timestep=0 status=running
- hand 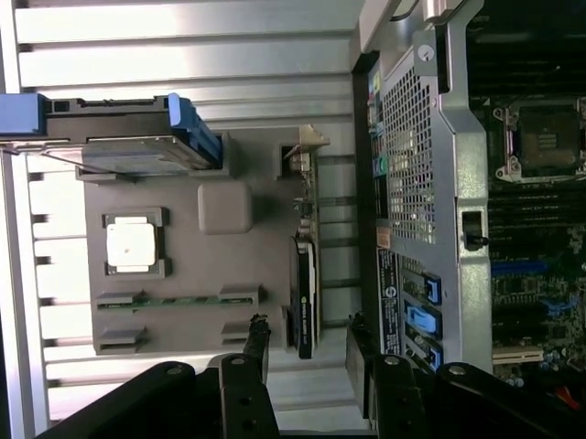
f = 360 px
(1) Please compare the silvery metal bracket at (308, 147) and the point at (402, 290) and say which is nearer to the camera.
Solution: The silvery metal bracket at (308, 147) is closest.
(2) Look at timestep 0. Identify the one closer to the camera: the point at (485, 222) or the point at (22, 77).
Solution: The closer one is the point at (485, 222).
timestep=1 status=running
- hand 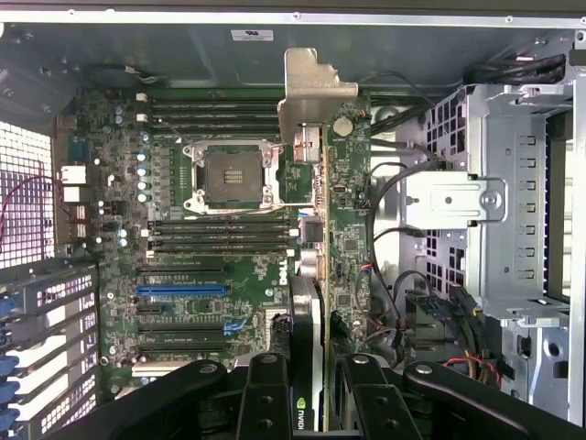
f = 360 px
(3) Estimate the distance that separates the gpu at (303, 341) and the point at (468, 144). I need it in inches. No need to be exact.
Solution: Just about 10 in.
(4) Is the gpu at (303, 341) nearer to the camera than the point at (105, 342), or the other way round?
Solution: The gpu at (303, 341) is closer.
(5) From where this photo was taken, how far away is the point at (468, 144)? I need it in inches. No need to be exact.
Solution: It's roughly 12 in from the lens.
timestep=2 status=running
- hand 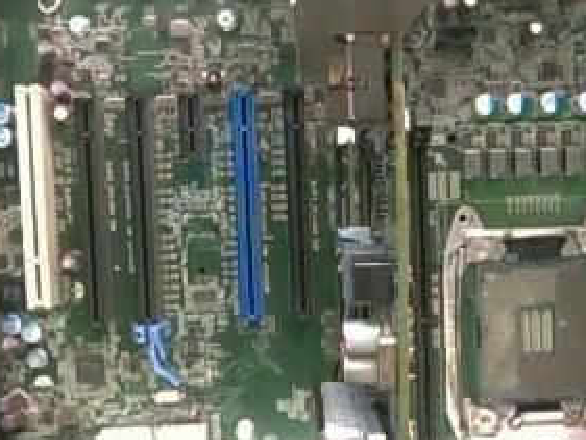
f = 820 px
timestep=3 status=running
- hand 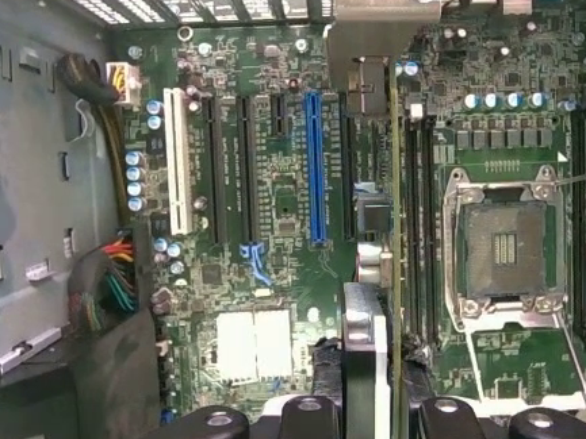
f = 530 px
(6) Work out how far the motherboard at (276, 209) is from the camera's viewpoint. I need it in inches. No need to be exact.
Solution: I'd estimate 13 in.
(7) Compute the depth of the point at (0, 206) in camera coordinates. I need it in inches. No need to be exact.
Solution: I'd estimate 9 in.
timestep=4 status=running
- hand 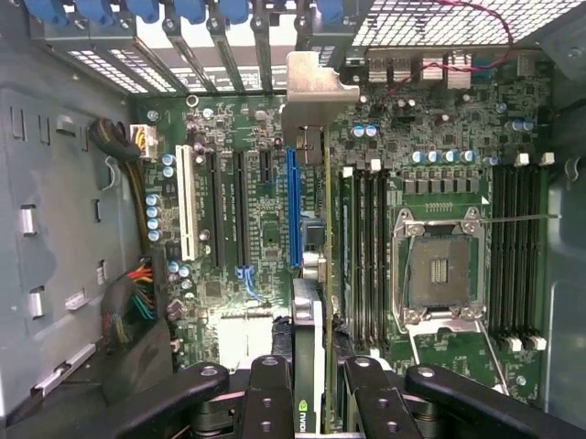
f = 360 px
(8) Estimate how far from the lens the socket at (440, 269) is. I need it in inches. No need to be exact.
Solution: The socket at (440, 269) sits about 11 in away.
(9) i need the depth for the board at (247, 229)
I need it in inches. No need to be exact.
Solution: The depth is 11 in.
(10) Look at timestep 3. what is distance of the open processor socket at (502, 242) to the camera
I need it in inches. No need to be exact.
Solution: It's roughly 13 in from the lens.
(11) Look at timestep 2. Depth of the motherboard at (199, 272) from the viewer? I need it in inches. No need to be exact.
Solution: The depth is 13 in.
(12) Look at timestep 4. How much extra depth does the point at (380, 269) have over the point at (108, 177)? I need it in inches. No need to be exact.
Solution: Depth difference is 2 in.
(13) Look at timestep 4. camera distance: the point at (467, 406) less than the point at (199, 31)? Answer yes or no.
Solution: Yes
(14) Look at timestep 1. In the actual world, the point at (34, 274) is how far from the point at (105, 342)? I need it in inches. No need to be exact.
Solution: ~5 in
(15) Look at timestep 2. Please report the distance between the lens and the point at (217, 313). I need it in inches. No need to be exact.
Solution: 13 in, roughly.
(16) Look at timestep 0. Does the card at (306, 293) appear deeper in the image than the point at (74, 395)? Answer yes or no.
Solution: No
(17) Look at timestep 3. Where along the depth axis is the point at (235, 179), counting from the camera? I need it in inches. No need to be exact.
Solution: 13 in from the camera.
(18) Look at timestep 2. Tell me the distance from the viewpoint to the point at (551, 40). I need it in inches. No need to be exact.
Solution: Approximately 13 in.
